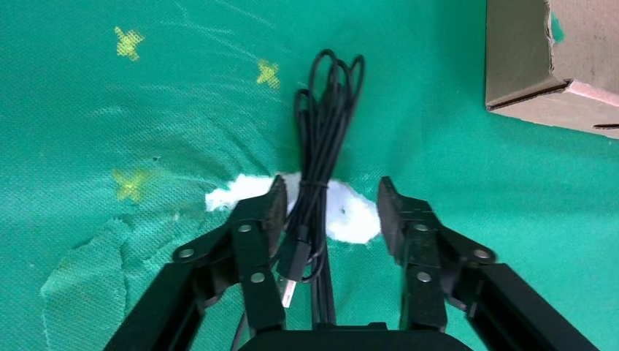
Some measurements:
From the lens, the surface at (301, 66) is about 19.7 cm away.
The depth at the surface at (367, 27) is 21.1 cm.
The actual distance between the surface at (55, 152) and the surface at (570, 189) is close to 35.2 cm.
Between the surface at (367, 27) and the surface at (468, 211), the distance is 14.5 cm.
A string stretched from the surface at (32, 315) to the surface at (301, 66) would measure 19.4 cm.
